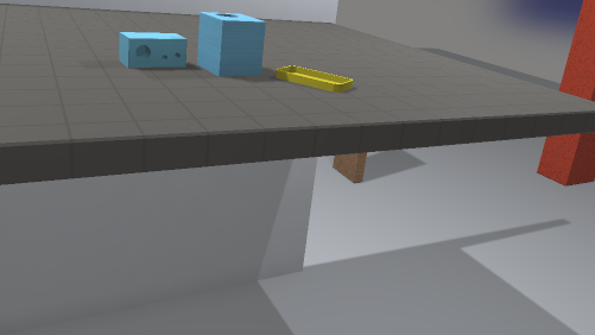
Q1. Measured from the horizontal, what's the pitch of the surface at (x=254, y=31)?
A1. Roughly 90 degrees

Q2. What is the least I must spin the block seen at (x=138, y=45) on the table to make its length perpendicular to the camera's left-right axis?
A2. Roughly 54 degrees

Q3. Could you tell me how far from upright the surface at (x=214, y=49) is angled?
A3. Roughly 0 degrees

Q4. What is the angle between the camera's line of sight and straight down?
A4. Roughly 68 degrees

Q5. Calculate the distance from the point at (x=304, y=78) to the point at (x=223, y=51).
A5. Roughly 4 inches

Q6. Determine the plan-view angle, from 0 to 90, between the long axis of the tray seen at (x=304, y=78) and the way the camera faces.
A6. Roughly 62 degrees

